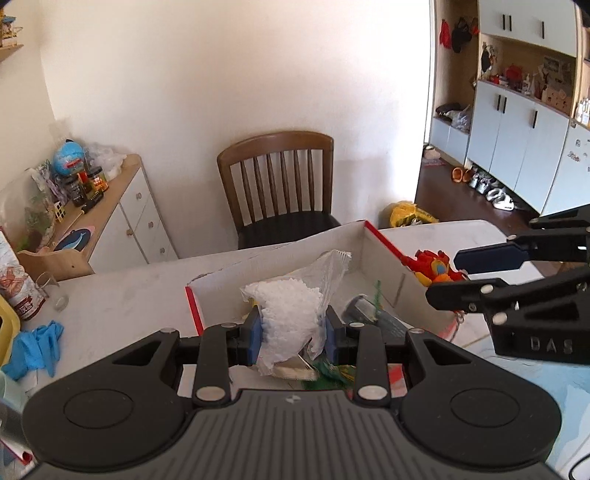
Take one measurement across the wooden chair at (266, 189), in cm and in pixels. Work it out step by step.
Actual span: about 43.5 cm
Opposite edges: (226, 197), (332, 177)
Span in the image = sqrt((332 - 226)^2 + (197 - 177)^2) = 108 px
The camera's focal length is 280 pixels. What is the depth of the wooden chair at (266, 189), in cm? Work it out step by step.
Depth = focal length * actual span / span in the image = 280 * 43.5 / 108 = 112.8 cm
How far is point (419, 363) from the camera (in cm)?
6.9
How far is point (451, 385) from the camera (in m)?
0.056
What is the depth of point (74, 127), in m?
0.794
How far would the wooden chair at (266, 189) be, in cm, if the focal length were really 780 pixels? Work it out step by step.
Depth = focal length * actual span / span in the image = 780 * 43.5 / 108 = 314.2 cm
